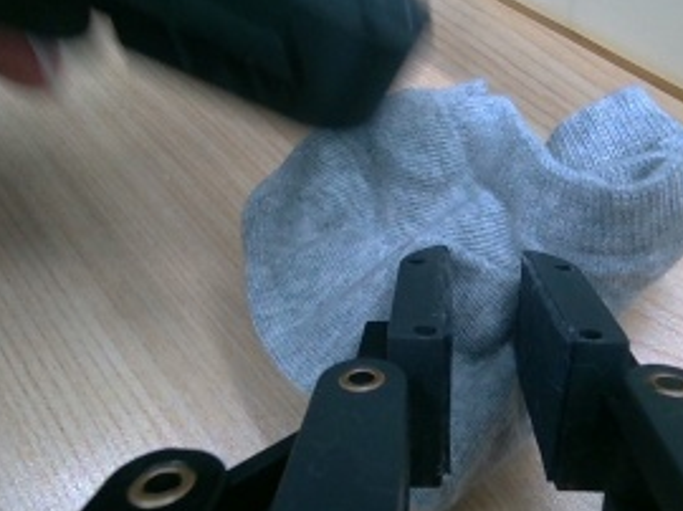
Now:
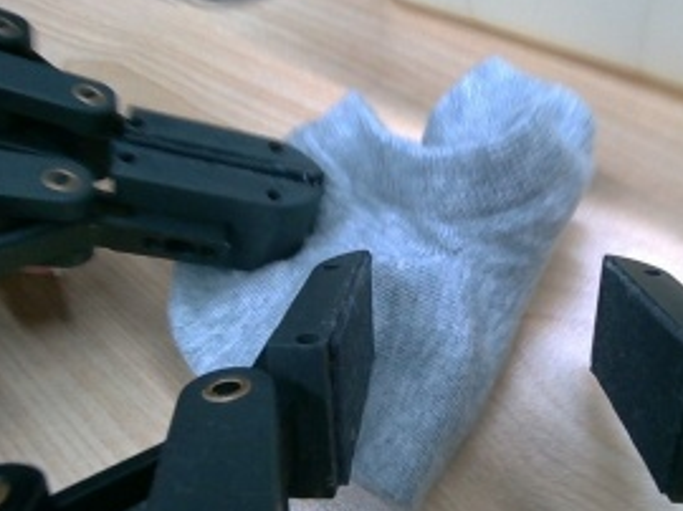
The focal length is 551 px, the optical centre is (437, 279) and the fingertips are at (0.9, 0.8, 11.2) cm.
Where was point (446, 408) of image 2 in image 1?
[497, 404]
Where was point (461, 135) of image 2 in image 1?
[582, 158]
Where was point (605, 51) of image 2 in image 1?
out of view
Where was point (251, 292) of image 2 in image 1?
[332, 269]
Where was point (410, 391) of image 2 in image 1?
[466, 384]
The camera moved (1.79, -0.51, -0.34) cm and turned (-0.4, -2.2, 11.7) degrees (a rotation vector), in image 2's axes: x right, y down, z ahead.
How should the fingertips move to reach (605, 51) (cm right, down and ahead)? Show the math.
In image 1: out of view, so can't triangulate
Depth by eye ≈ 15.3 cm
Right of the camera = (x − centre x) × depth ÷ focal length = (605 − 437) × 15.3 ÷ 551 = 4.7 cm
Down from the camera = (y − centre y) × depth ÷ focal length = (51 − 279) × 15.3 ÷ 551 = -6.3 cm
Offset = (right, down, depth) − fingertips = (4.7, -6.3, 15.3) − (0.9, 0.8, 11.2) = (3.8, -7.1, 4.1) cm
Between the fingers? no
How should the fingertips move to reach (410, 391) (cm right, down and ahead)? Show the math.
In image 1: (466, 384)
Lens distortion: small
Without the rotation = (466, 384) rotated by (0.4, 2.2, -11.7) degrees = (507, 370)
Parallax in x = 507 − 410 = 97 px
Pixels from centre = 507 − 437 = 70 px
Depth = (focal length × move right − pixels from centre × move ahead) ÷ parallax = (551 × 1.79 − 70 × (-0.34)) ÷ 97 = (986.29 − (-23.8)) ÷ 97 = 1010.09 ÷ 97 = 10.4 cm
Right of the camera = (x − centre x) × depth ÷ focal length = (410 − 437) × 10.4 ÷ 551 = -0.5 cm
Down from the camera = (y − centre y) × depth ÷ focal length = (391 − 279) × 10.4 ÷ 551 = 2.1 cm
Offset = (right, down, depth) − fingertips = (-0.5, 2.1, 10.4) − (0.9, 0.8, 11.2) = (-1.4, 1.3, -0.8) cm
Between the fingers? yes
